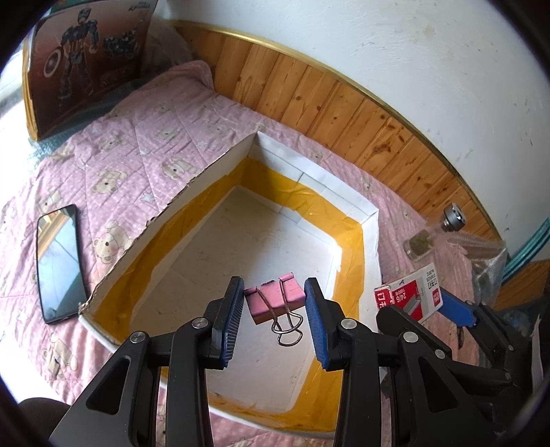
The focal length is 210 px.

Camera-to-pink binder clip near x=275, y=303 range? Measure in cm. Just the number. 11.4
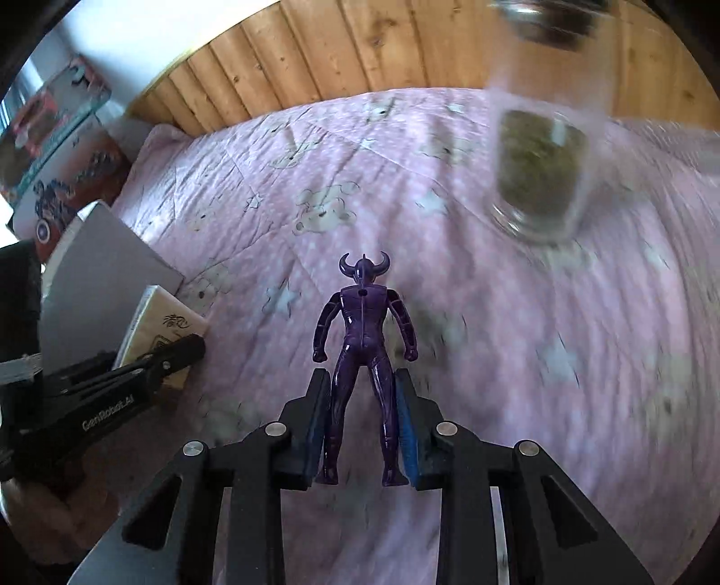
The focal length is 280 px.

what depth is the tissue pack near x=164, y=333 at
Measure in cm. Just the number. 15.1
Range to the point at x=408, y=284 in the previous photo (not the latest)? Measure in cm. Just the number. 11.3
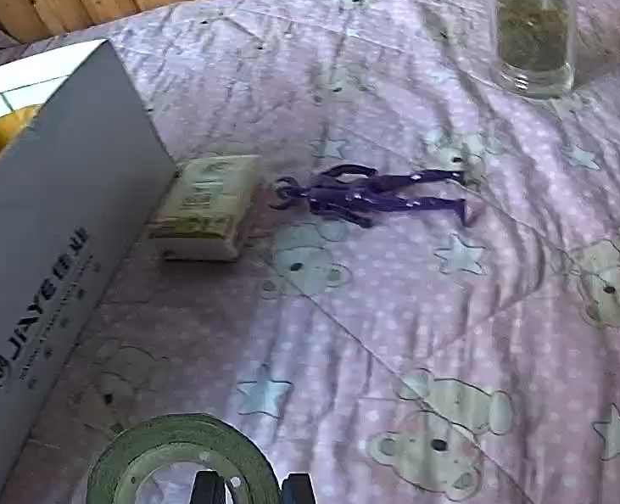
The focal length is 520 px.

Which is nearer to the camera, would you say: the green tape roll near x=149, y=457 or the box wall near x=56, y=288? green tape roll
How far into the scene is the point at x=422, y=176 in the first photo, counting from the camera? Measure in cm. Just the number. 56.2
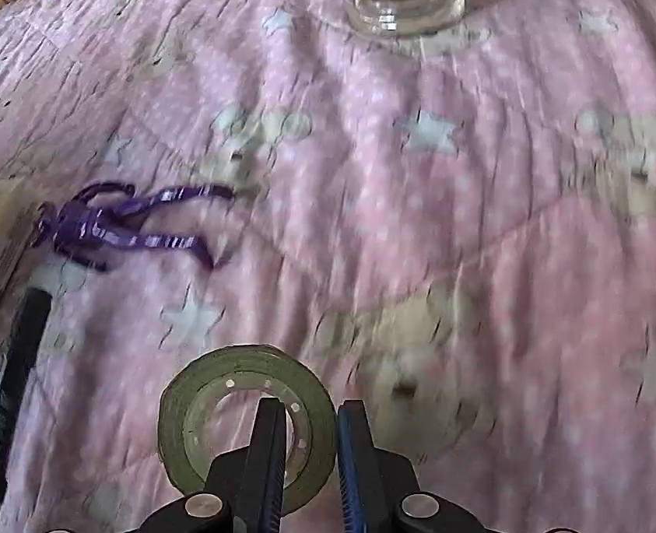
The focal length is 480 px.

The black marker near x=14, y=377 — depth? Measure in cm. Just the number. 15.8
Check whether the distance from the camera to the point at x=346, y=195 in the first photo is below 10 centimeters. no
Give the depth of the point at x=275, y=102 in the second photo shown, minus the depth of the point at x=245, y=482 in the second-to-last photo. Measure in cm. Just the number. 27.9
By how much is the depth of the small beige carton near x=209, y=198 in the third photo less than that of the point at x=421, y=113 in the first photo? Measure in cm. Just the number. 12.5
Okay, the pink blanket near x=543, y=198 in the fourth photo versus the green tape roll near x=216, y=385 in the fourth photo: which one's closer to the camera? green tape roll
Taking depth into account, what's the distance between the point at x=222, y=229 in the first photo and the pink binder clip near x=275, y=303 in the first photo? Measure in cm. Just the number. 21.5
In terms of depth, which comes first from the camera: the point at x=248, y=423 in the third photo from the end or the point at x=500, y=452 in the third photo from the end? point at x=500, y=452 in the third photo from the end
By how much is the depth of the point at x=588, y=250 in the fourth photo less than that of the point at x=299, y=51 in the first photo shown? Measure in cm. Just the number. 28.4
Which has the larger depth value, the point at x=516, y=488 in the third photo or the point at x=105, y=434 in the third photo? point at x=105, y=434 in the third photo
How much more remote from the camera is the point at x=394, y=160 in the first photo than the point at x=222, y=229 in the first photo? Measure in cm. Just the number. 25.6
